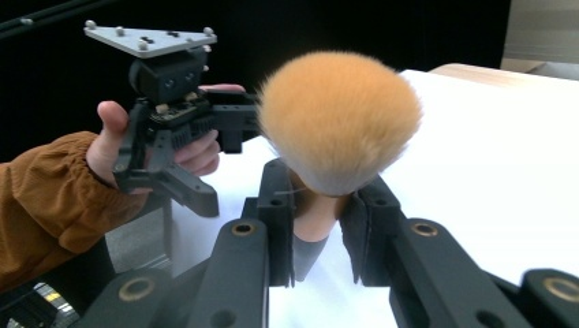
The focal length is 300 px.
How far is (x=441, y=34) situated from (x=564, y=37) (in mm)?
501

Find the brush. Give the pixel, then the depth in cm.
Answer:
(339, 119), 5.7 cm

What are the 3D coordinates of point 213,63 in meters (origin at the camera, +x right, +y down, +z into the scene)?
(-0.274, -0.364, 1.081)

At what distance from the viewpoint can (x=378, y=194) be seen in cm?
8.0

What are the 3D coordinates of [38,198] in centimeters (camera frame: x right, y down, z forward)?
(-23.1, 3.3, 27.2)

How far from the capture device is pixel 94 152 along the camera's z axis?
0.25 metres

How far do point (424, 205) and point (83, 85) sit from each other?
3.456 feet

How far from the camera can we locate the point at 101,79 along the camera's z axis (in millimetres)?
944

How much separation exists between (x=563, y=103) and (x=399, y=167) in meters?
0.22

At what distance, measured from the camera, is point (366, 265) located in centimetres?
8.1

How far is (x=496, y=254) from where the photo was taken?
0.23 m

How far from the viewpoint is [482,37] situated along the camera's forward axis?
1.13m

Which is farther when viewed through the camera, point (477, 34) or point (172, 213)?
point (477, 34)

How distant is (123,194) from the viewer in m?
0.28

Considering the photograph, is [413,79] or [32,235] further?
[413,79]

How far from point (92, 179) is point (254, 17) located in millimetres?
967

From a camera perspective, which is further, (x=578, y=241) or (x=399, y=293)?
(x=578, y=241)

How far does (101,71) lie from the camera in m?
0.93
